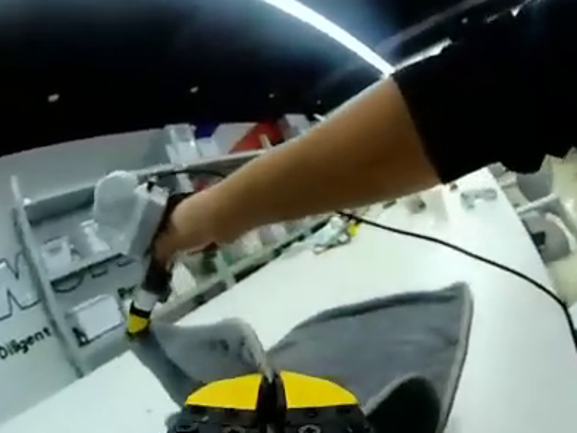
The spot at pixel 43,386 appears at a camera distance of 1.58 m.
The camera depth at the spot at pixel 411,259 is 0.66 m.
Out of the spot at pixel 451,33 and the spot at pixel 215,288, closest to the camera is the spot at pixel 215,288.
Along the camera's viewing axis, the spot at pixel 68,166 is 2.47 m out.
The image puts the spot at pixel 336,44 at a depth of 3.95 m.
The z-distance from the camera to the spot at pixel 191,242 is 0.29 m.
A straight line from the spot at pixel 336,44 to the spot at pixel 215,288 would be 3.64 m long.
